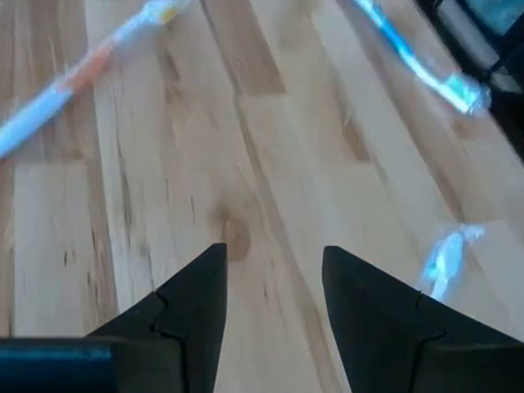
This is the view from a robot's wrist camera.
Centering the claw on the toothbrush near (465, 94) means moving it 17 cm to the right and 4 cm up.
Looking down the gripper's axis, the fingertips are behind the toothbrush near (465, 94) by 21 cm.
